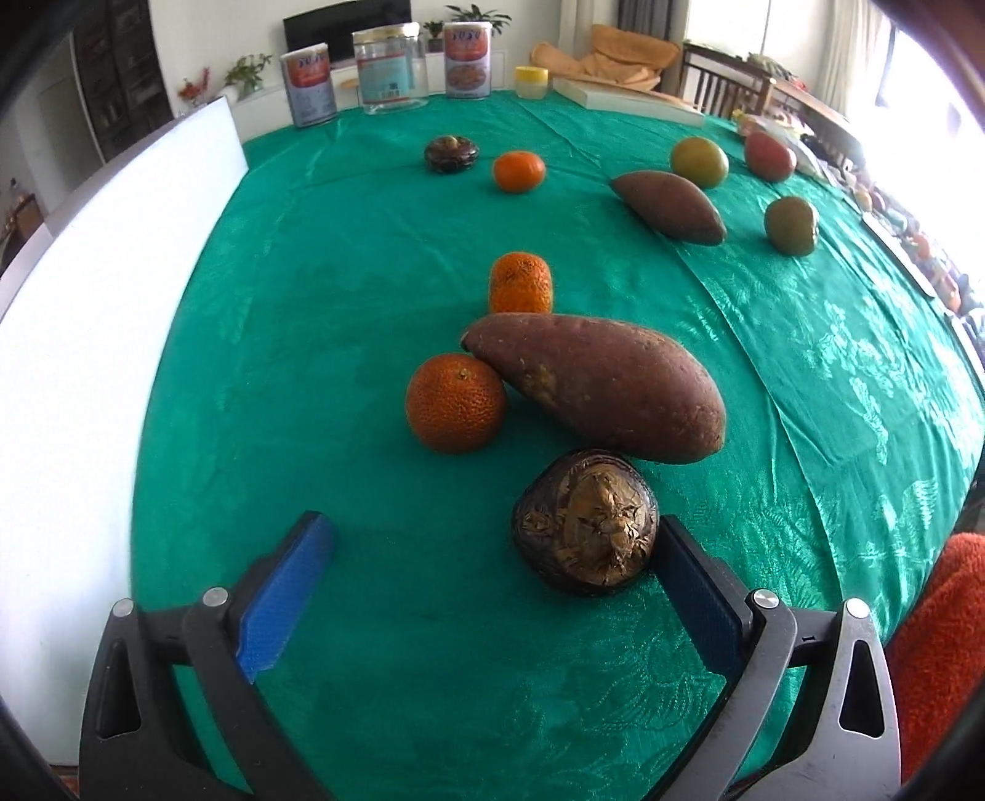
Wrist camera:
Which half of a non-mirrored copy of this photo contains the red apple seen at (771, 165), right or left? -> right
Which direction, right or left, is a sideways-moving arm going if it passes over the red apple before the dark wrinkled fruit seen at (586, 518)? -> left
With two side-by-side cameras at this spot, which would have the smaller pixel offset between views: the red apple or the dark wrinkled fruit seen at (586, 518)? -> the red apple
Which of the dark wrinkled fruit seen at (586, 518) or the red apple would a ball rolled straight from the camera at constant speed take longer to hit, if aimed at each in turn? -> the red apple
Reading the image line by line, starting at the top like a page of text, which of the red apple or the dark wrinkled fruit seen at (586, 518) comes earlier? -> the red apple
